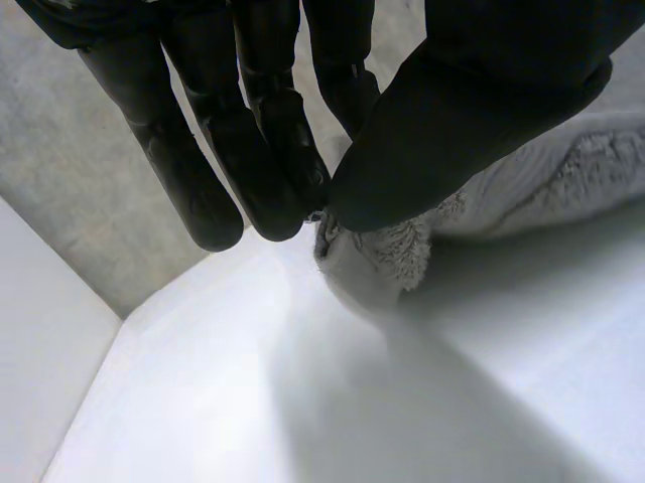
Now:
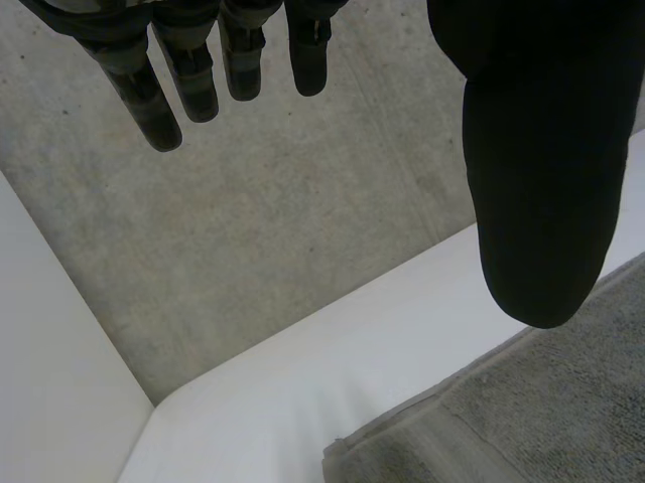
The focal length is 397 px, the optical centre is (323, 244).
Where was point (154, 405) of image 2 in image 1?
[122, 319]
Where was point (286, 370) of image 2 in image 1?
[253, 257]
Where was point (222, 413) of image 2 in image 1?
[190, 306]
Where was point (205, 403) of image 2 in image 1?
[173, 304]
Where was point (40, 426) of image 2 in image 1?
out of view
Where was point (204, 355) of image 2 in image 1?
[167, 264]
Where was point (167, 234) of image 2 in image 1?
[102, 135]
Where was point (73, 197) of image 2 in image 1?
out of view
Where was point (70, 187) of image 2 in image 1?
out of view
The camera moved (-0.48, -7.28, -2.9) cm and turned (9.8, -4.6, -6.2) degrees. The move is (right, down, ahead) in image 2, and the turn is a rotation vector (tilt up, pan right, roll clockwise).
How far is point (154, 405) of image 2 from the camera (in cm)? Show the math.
Match in image 1: (122, 319)
Lens distortion: small
Without the rotation = (122, 319) rotated by (-9.8, 4.6, 6.2) degrees = (142, 367)
Disparity in y = 367 − 405 = -38 px
Pixels from centre = 367 − 244 = 123 px
Depth = (focal length × move down − pixels from centre × move ahead) / disparity = (397 × (-7.28) − 123 × (-2.9)) / (-38) = (-2890.16 − (-356.7)) / (-38) = -2533.46 / (-38) = 66.7 cm
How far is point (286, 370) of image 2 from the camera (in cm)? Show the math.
Match in image 1: (253, 257)
Lens distortion: small
Without the rotation = (253, 257) rotated by (-9.8, 4.6, 6.2) degrees = (280, 319)
Disparity in y = 319 − 370 = -51 px
Pixels from centre = 319 − 244 = 75 px
Depth = (focal length × move down − pixels from centre × move ahead) / disparity = (397 × (-7.28) − 75 × (-2.9)) / (-51) = (-2890.16 − (-217.5)) / (-51) = -2672.66 / (-51) = 52.4 cm
